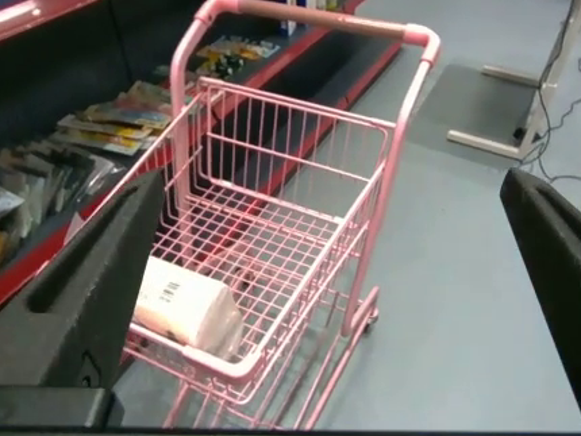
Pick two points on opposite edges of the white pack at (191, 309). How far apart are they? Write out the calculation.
Physical size ≈ 7.5 cm
Opposite edges: (179, 341), (204, 276)
Size in the image = √((204 − 179)² + (341 − 276)²) = 70 px
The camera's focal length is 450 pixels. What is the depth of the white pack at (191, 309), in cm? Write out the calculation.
Depth = focal length × physical size ÷ size in the image = 450 × 7.5 ÷ 70 = 48.2 cm
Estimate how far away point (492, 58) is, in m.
2.292
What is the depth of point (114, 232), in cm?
10.1
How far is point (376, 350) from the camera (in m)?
1.207
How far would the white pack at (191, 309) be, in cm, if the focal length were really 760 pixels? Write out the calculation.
Depth = focal length × physical size ÷ size in the image = 760 × 7.5 ÷ 70 = 81.4 cm
